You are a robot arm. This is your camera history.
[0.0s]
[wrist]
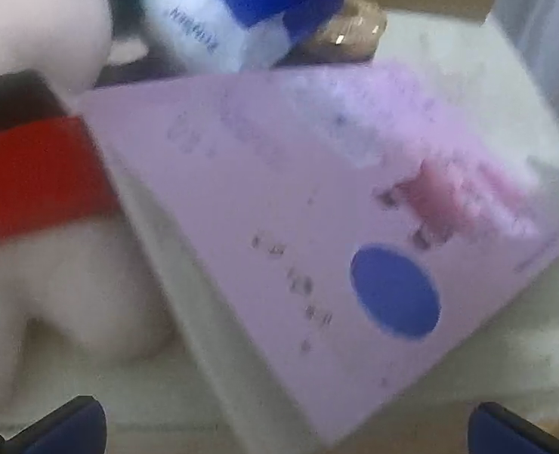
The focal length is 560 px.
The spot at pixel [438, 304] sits 7 inches from the camera.
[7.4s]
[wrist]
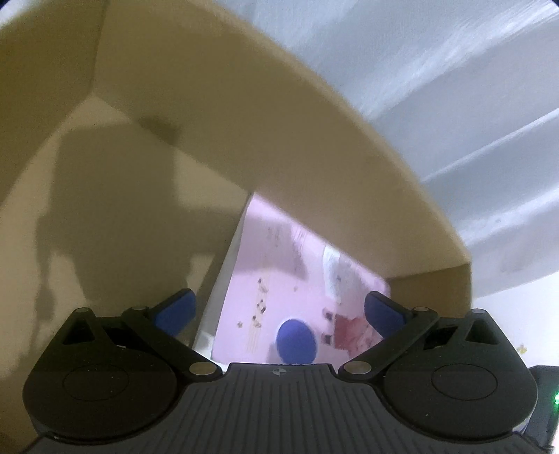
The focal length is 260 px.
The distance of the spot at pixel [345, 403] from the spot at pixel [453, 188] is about 13 inches.
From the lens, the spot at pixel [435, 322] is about 3 inches away.
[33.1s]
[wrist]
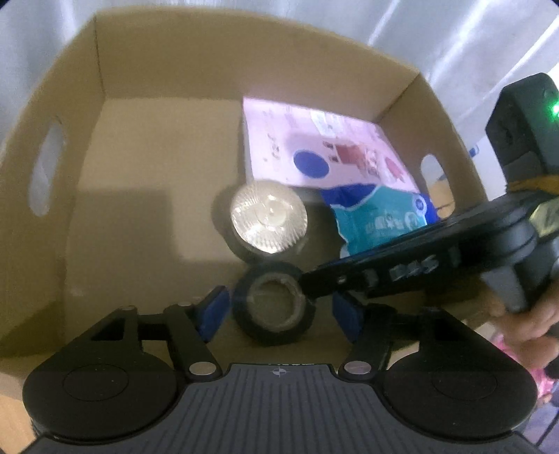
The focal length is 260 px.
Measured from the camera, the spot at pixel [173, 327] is 3 inches away.
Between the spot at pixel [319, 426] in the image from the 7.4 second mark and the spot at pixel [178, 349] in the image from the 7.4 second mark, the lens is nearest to the spot at pixel [319, 426] in the image from the 7.4 second mark.
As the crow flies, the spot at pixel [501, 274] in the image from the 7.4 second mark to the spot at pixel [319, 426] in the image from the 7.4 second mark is 15 inches.
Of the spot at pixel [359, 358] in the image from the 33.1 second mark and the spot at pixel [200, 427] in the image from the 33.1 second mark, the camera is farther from the spot at pixel [359, 358] in the image from the 33.1 second mark.
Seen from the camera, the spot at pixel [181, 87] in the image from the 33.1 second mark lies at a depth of 8 inches.
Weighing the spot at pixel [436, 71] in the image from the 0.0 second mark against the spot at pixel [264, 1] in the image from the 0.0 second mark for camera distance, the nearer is the spot at pixel [264, 1] in the image from the 0.0 second mark.
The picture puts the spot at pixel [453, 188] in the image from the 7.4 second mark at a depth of 11 inches.
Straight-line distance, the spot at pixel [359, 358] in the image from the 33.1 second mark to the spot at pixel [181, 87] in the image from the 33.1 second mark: 10 inches.
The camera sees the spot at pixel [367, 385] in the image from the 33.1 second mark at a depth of 2 inches.
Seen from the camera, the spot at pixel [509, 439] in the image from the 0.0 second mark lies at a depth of 4 inches.
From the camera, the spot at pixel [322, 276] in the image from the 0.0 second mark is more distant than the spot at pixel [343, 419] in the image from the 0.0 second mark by 1 inch.
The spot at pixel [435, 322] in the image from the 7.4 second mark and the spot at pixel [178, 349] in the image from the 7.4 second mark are 3 inches apart.
